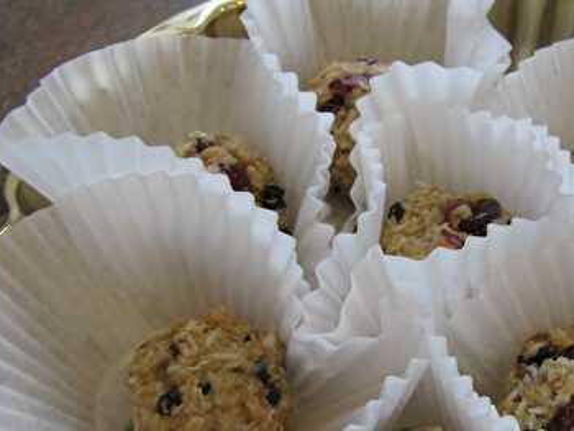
Query: Depth to the golden brown cookie near <345, 110>, please.
Result: 32.2 centimetres.
